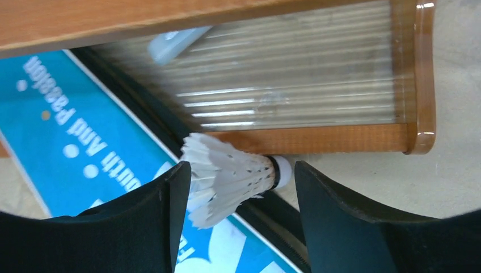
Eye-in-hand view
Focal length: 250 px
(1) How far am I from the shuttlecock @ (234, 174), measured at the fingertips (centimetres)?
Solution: 1.0 cm
